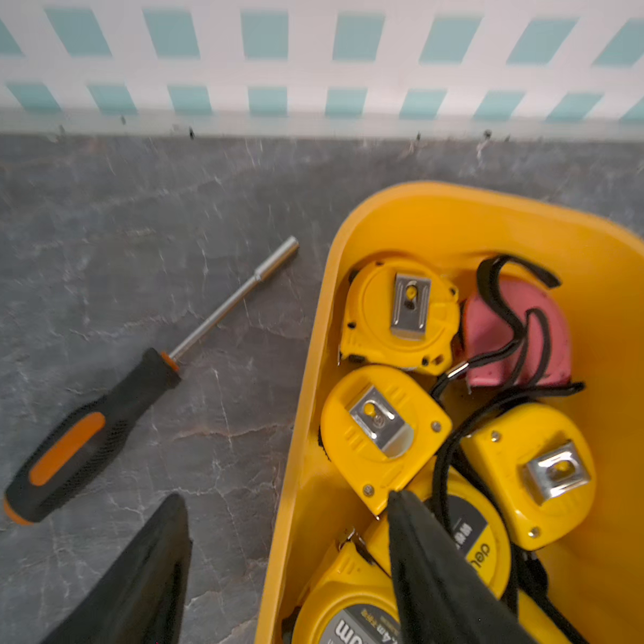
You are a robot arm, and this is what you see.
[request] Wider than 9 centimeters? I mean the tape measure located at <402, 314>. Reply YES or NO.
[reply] NO
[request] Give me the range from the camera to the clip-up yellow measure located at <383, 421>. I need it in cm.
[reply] 17.9
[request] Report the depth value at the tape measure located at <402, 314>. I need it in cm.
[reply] 19.3
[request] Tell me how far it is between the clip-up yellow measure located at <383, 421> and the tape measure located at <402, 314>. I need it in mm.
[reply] 54
